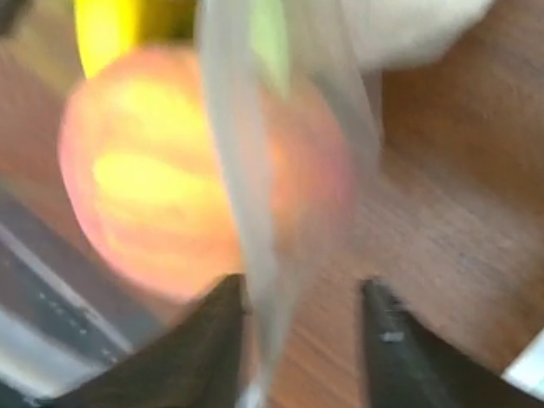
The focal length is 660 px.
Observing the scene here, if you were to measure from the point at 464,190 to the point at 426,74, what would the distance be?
5.3cm

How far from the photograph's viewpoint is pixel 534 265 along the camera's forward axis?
0.28 meters

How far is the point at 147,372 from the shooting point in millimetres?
90

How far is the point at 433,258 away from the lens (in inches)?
11.56

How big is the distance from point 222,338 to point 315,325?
0.22m

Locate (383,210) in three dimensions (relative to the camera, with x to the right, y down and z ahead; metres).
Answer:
(0.051, 0.003, 0.300)

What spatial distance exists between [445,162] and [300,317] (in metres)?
0.11

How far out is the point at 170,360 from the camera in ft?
0.31

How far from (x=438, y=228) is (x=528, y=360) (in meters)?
0.10

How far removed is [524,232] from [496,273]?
2.2 centimetres

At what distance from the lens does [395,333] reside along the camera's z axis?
0.342 ft

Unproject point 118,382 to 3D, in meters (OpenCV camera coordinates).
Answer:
(-0.020, 0.023, 0.086)

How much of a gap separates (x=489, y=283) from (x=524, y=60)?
97 mm

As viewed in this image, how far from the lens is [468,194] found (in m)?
0.28

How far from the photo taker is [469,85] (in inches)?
10.82

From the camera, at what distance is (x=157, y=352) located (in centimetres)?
9.8

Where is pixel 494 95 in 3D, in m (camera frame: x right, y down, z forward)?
(0.094, -0.046, 0.271)

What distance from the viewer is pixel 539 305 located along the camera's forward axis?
27.7 cm
